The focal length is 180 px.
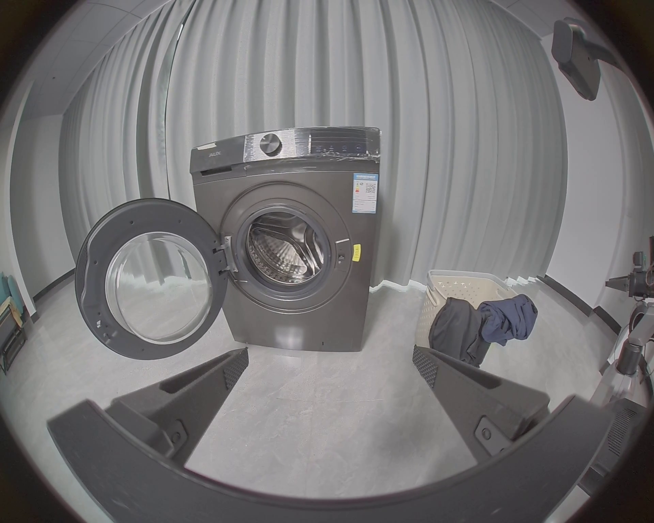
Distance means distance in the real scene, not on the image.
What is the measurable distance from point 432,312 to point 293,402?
62.1 centimetres

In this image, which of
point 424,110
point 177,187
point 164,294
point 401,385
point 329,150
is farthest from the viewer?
point 164,294

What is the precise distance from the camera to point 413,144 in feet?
2.865

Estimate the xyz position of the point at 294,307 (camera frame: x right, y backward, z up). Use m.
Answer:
(-0.120, -0.636, -0.173)

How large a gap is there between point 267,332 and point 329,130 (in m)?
0.764

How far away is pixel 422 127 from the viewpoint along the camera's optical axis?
2.632 feet

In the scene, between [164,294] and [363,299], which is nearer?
[363,299]

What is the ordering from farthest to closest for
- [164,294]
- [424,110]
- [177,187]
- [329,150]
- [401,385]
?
1. [164,294]
2. [177,187]
3. [424,110]
4. [401,385]
5. [329,150]

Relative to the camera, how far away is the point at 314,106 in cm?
77.5

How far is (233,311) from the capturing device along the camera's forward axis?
674mm

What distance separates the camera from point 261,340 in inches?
28.74

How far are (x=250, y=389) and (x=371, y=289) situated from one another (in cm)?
95.0

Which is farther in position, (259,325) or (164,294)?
(164,294)

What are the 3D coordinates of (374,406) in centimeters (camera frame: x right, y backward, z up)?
(17.0, -50.6, -51.7)

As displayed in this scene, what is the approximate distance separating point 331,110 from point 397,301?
1.244 meters

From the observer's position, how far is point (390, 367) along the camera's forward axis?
0.655m

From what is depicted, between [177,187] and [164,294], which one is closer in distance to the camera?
[177,187]

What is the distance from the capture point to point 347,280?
22.82 inches

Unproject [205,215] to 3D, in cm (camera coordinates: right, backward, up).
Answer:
(-40.7, -51.6, 15.5)

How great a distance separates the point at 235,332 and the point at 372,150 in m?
0.881

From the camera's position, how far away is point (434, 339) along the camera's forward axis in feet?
1.687

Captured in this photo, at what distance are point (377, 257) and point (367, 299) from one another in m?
0.579

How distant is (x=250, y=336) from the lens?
0.728m
